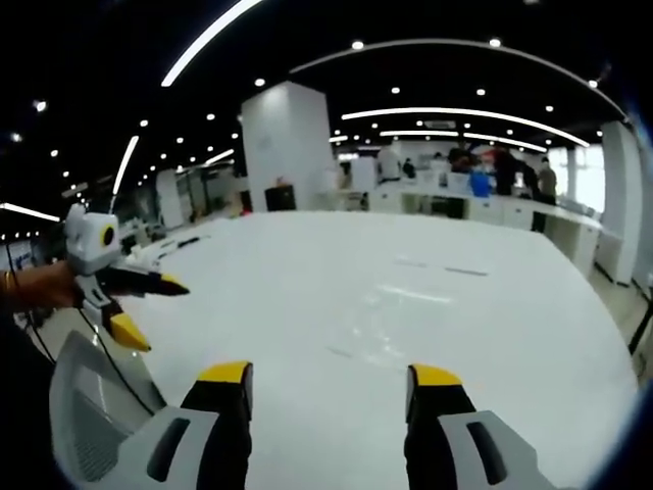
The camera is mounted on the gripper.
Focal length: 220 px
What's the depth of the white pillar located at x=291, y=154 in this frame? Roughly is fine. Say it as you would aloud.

two hundred fifty-one centimetres

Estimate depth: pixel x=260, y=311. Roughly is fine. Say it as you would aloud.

forty-one centimetres

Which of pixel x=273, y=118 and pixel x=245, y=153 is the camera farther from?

pixel x=245, y=153

